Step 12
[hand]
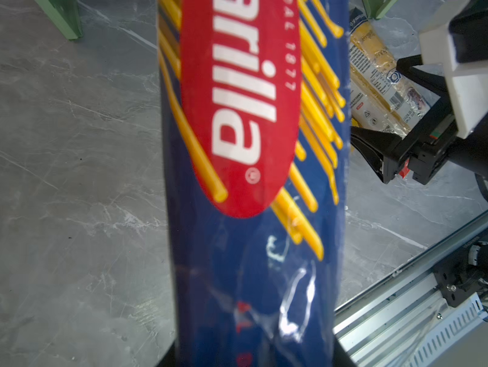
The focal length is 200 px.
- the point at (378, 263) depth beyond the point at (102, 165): 5.2 cm
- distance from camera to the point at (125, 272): 26.9 cm
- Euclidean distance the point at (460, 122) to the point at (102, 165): 37.8 cm
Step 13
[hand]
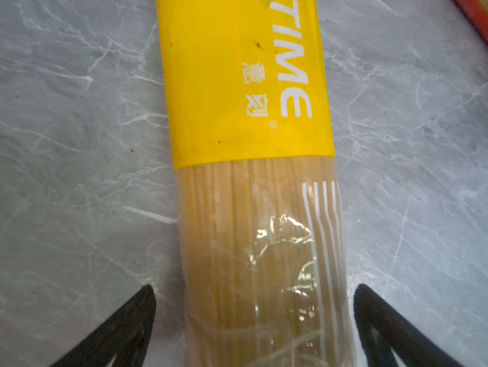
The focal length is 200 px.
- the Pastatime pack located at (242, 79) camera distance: 8.6 cm
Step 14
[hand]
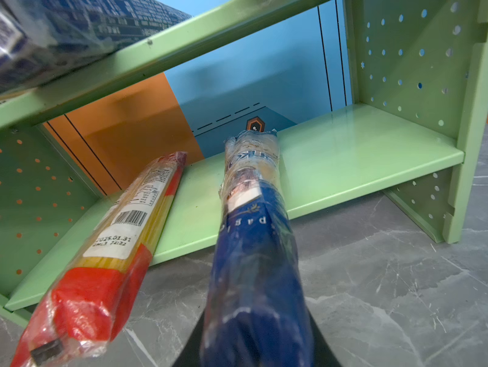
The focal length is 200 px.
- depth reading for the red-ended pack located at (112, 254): 17.8 cm
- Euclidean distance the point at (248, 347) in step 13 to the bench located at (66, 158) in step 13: 12.2 cm
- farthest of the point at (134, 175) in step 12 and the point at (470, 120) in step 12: The point at (134, 175) in step 12
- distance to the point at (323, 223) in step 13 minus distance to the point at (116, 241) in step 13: -2.7 cm
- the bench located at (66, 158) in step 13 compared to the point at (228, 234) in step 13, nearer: The point at (228, 234) in step 13
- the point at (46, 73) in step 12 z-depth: 27.8 cm
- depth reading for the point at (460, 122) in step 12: 15.4 cm
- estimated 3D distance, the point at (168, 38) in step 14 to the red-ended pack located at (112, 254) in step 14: 15.9 cm
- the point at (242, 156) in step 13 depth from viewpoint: 8.3 cm
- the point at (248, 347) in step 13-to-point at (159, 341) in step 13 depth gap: 3.2 cm
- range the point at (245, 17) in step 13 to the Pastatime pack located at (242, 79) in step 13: 2.6 cm
